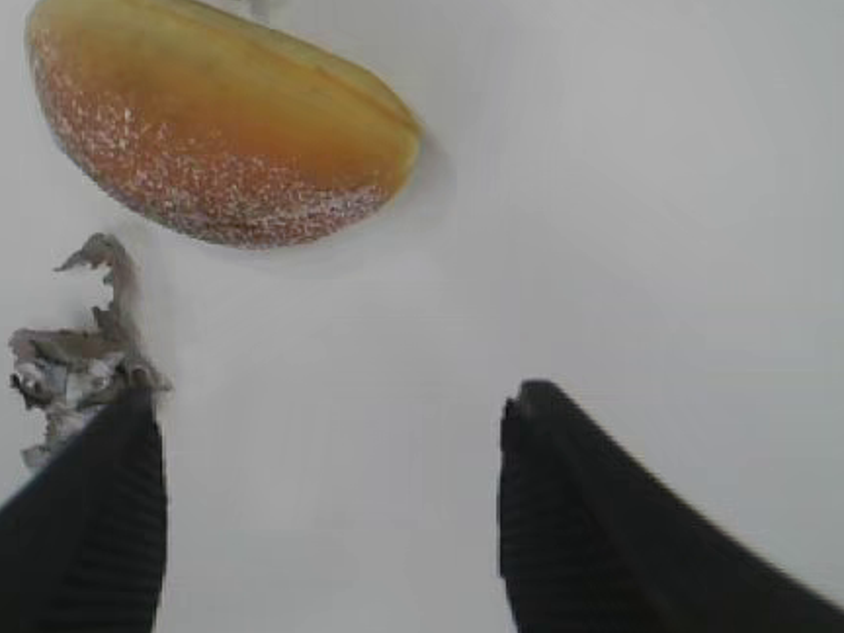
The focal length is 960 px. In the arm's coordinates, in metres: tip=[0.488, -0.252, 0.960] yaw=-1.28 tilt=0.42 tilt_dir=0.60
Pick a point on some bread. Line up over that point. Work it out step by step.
Bread: pixel (225, 129)
Spot straight below the gripper: (392, 281)
Gap right in the image: about -0.039 m
Gap up in the image: about 0.043 m
Image right, in the arm's axes = (cos(yaw), sin(yaw)) = (cos(-1.28), sin(-1.28)) = (0.287, -0.958)
Image up, in the arm's axes = (-sin(yaw), cos(yaw)) = (0.958, 0.287)
Move = gap right * image right + gap up * image up = -0.039 * (0.287, -0.958) + 0.043 * (0.958, 0.287) = (0.030, 0.050) m
Target = tip + move = (0.488, -0.252) + (0.030, 0.050) = (0.518, -0.202) m
Length of the move = sqrt(0.030^2 + 0.050^2) = 0.058 m
Lined up to begin with (within 0.02 m)? 0.058 >= 0.02, so no
